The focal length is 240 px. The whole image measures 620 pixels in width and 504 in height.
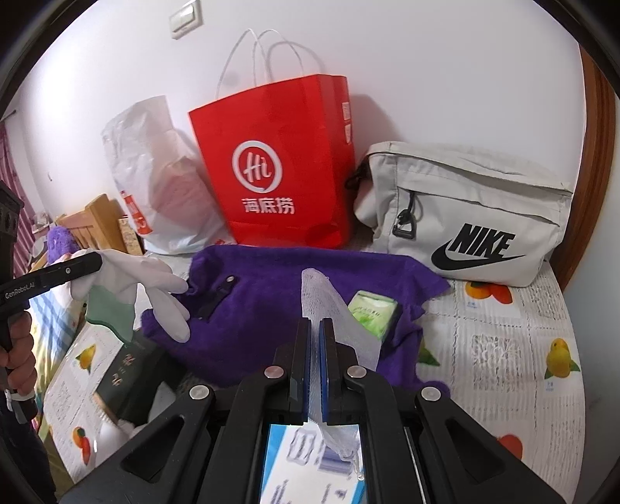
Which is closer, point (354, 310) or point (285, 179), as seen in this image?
point (354, 310)

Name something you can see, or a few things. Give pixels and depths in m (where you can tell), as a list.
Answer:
- purple cloth [271,306]: 0.323 m
- fruit-printed cover [503,341]: 0.222 m
- mesh sleeve [333,306]
- wall switch [187,17]
- grey Nike pouch [465,216]: 0.250 m
- white glove [128,287]: 0.179 m

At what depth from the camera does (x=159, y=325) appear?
272 millimetres

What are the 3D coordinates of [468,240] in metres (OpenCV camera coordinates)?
(0.196, -0.030, 0.260)

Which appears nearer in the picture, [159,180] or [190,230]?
[159,180]

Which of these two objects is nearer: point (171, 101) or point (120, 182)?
point (120, 182)

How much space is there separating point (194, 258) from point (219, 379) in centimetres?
23.4

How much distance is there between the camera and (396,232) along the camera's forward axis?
1.002ft

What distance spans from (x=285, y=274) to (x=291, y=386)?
29.5 centimetres

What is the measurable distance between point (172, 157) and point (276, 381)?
0.432 m

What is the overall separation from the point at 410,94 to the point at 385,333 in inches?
13.99

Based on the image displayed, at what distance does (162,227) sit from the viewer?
379 millimetres

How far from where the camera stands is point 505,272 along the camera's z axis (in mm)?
261

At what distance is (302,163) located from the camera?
0.298 m

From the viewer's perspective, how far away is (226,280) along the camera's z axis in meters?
0.369

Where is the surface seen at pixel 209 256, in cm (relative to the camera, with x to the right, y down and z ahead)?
(-18.3, -1.3, 38.3)

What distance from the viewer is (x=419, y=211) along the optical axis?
28.1cm

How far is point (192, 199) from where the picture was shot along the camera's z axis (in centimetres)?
39.4
